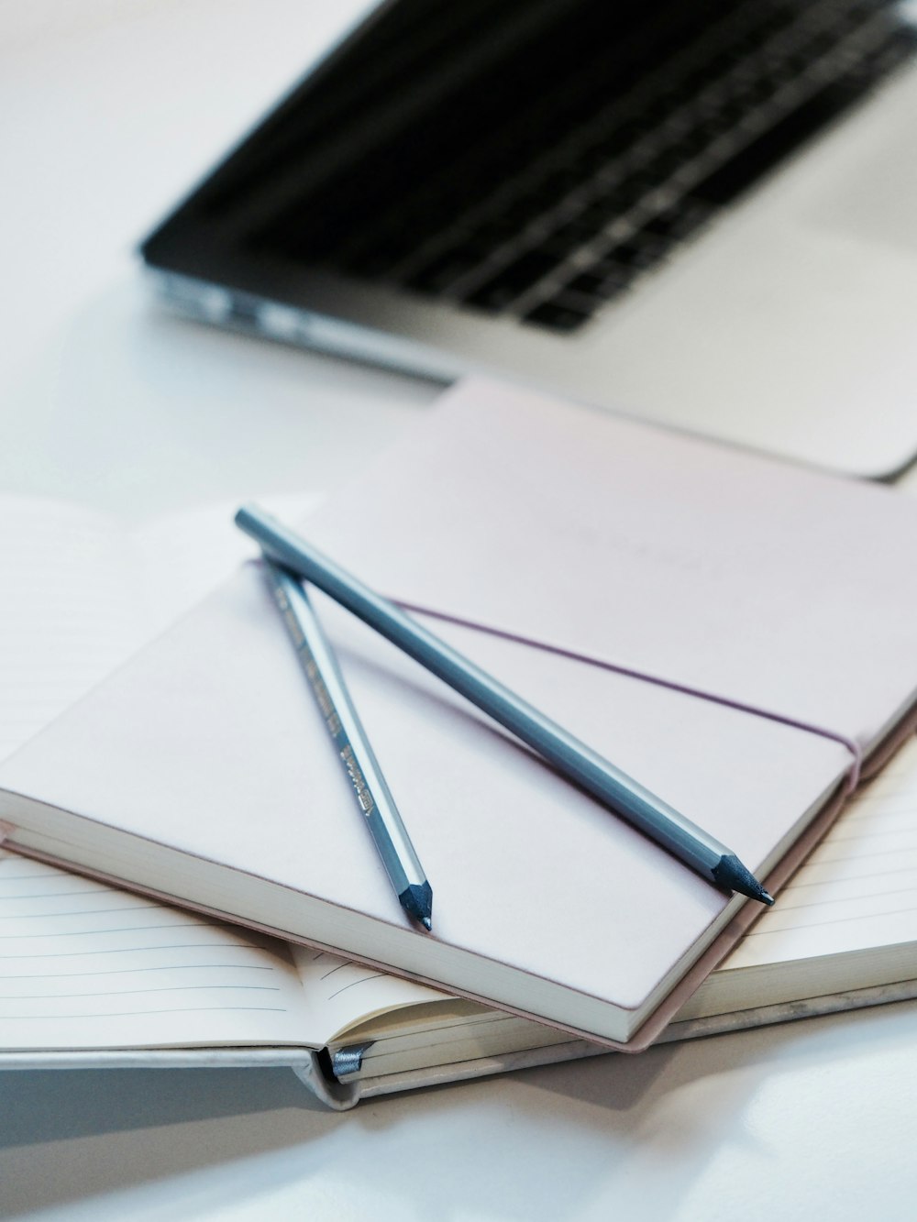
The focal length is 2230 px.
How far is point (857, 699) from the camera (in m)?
0.554
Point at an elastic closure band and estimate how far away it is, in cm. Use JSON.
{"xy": [656, 683], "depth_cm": 56.3}
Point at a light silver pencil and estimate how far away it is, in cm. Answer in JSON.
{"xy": [508, 710], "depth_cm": 54.1}
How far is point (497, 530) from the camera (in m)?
0.625
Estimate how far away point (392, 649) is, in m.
0.578
